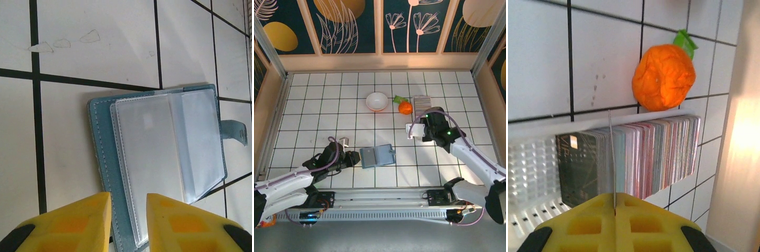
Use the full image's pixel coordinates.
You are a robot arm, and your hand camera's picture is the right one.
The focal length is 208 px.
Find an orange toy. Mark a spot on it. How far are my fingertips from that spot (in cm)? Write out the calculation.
Where the fingertips would meet: at (614, 204), depth ≈ 9.3 cm
Orange toy: at (663, 76), depth ≈ 22.0 cm
Ahead = object depth - fingertip depth = 22.0 - 9.3 = 12.7 cm
Right of the fingertips ≈ 5.5 cm
Down from the fingertips ≈ -9.0 cm
Total distance = √(ahead² + right² + down²) = √(12.7² + 5.5² + (-9.0)²) = 16.5 cm
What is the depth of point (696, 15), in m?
0.318
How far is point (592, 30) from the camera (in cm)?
20.7
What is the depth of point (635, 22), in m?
0.241
